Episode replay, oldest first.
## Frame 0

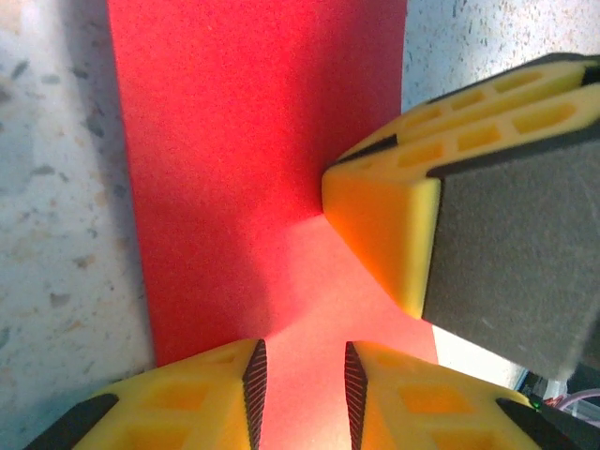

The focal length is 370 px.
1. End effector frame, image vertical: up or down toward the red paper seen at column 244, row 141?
up
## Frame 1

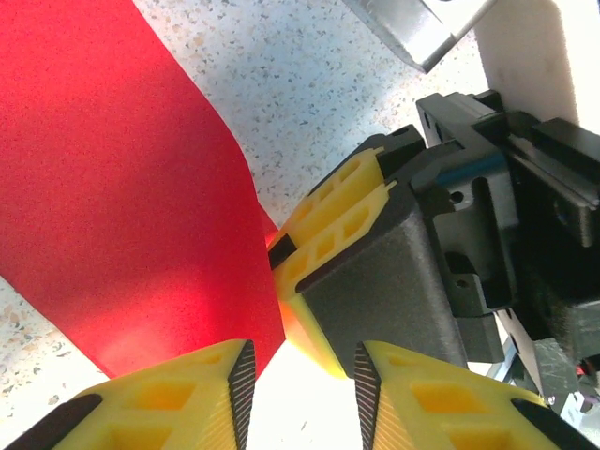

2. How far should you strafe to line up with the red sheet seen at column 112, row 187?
left by 76 mm
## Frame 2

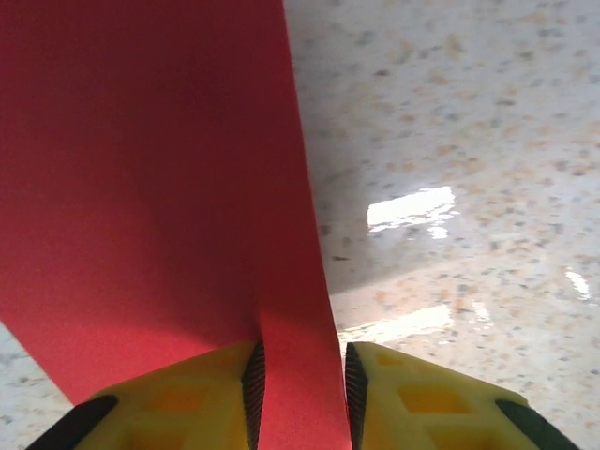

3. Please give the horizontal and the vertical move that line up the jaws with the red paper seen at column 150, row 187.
left by 37 mm / up by 41 mm
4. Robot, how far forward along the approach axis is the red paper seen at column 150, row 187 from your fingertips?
13 mm
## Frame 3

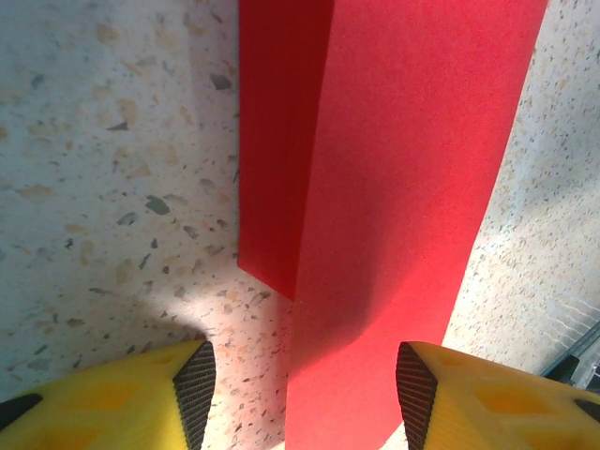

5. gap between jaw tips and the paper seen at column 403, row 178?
51 mm
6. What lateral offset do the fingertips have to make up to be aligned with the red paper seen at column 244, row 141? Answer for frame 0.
left by 14 mm
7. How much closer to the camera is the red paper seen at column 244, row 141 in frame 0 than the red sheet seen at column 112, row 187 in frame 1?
62 mm
